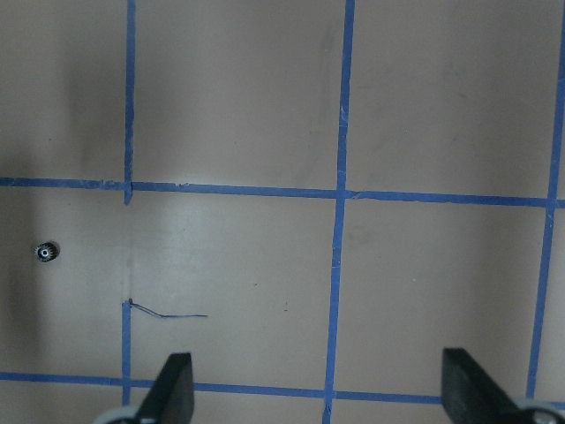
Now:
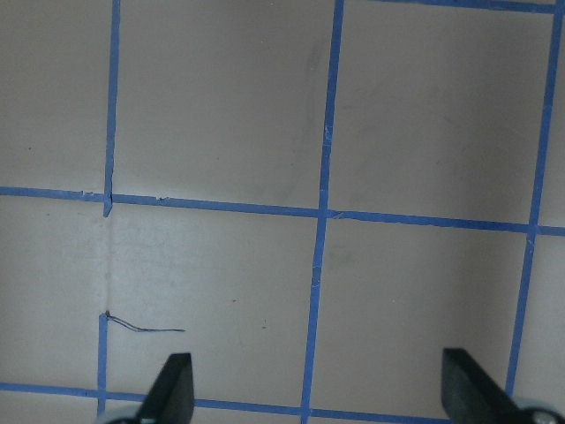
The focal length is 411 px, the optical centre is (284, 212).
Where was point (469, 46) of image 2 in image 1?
[481, 22]
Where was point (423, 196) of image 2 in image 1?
[440, 174]
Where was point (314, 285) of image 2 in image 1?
[335, 266]
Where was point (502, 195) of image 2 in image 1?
[520, 170]
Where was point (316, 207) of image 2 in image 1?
[334, 188]
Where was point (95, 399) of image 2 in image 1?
[120, 387]
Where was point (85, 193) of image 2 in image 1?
[105, 181]
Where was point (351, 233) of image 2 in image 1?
[370, 213]
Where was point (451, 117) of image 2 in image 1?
[466, 94]
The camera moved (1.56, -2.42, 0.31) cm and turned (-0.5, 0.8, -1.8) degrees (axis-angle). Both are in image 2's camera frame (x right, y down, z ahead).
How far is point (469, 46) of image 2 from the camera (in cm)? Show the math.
Same point in image 1: (481, 22)
Lens distortion: small
Without the rotation = (481, 22) rotated by (0.5, -0.8, 1.8) degrees = (481, 25)
Parallax in y = 25 - 46 = -21 px
Pixels from centre = 25 - 212 = -187 px
Depth = (focal length * move down - pixels from centre * move ahead) / parallax = (411 * (-2.42) - (-187) * 0.31) / (-21) = (-994.62 - (-57.97)) / (-21) = -936.65 / (-21) = 44.6 cm
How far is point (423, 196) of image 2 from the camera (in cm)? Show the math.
Same point in image 1: (440, 174)
Lens distortion: small
Without the rotation = (440, 174) rotated by (0.5, -0.8, 1.8) degrees = (435, 175)
Parallax in y = 175 - 196 = -21 px
Pixels from centre = 175 - 212 = -37 px
Depth = (focal length * move down - pixels from centre * move ahead) / parallax = (411 * (-2.42) - (-37) * 0.31) / (-21) = (-994.62 - (-11.47)) / (-21) = -983.15 / (-21) = 46.8 cm
